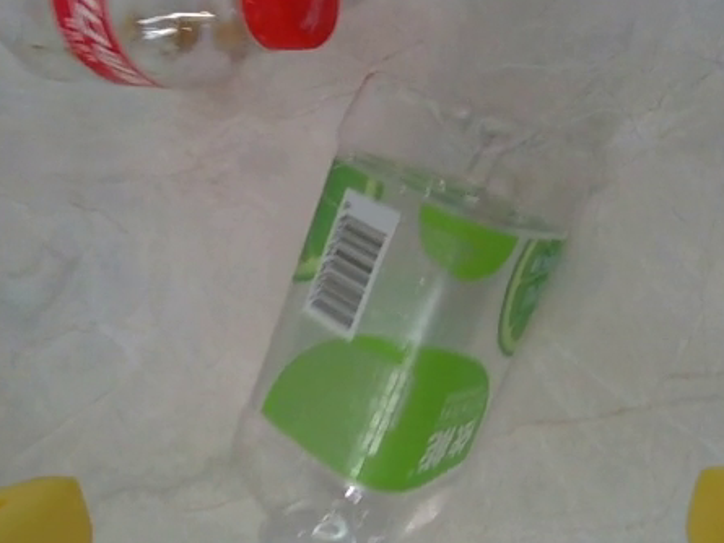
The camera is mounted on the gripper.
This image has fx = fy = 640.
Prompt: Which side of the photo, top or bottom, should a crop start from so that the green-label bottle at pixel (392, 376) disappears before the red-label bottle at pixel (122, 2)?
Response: bottom

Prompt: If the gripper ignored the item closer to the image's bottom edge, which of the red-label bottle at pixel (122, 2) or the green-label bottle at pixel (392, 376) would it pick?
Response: the red-label bottle

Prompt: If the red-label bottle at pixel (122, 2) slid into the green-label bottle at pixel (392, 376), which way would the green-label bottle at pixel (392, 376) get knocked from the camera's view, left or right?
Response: right

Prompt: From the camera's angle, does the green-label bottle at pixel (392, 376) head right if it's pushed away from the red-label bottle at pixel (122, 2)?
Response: yes

